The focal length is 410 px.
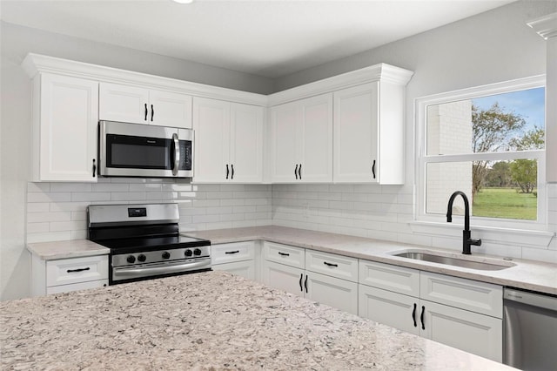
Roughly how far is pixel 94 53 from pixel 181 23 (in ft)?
3.13

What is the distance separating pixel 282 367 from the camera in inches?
39.6

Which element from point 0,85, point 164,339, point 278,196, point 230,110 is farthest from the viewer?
point 278,196

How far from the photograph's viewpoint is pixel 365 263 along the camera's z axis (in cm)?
288

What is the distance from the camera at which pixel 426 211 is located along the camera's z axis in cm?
336

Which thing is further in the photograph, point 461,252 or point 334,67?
point 334,67

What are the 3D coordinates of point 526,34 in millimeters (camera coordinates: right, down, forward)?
(1636, -997, 2703)

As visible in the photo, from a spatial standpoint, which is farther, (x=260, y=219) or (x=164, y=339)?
(x=260, y=219)

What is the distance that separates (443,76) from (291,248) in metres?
1.84

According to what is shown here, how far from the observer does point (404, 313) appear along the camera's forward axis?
8.65 feet

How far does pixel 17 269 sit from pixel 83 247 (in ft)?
2.28

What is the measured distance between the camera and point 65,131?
10.3 feet

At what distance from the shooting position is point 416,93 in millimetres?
3355

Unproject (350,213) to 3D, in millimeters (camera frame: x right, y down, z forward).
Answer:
(682, 269, 3885)

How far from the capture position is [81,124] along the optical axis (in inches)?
126

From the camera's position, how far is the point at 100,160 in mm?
3268

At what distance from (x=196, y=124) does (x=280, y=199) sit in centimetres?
142

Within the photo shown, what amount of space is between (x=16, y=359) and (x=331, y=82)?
3.06 m

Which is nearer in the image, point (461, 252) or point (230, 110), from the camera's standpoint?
point (461, 252)

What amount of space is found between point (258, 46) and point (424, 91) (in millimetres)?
1510

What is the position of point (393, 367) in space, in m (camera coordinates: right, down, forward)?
(0.28, 0.44, 0.99)

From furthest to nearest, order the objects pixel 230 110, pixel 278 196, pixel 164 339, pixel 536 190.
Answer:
pixel 278 196
pixel 230 110
pixel 536 190
pixel 164 339

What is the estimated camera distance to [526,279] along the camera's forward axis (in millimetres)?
2086
